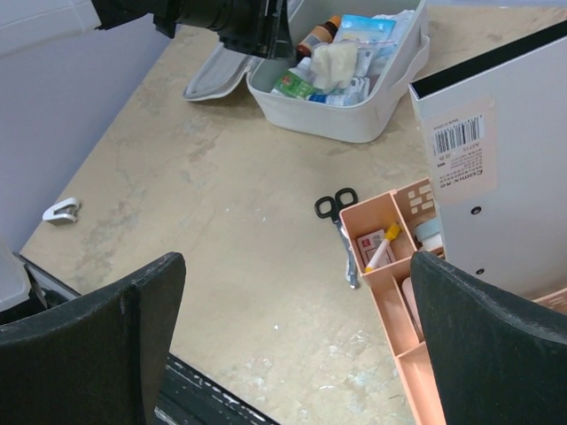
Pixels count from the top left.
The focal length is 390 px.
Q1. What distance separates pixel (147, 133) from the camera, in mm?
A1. 797

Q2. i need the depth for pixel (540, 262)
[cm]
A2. 33

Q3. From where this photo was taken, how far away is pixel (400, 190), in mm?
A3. 428

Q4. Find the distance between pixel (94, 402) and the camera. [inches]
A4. 3

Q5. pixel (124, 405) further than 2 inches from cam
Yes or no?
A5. yes

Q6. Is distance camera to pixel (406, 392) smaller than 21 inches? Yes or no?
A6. yes

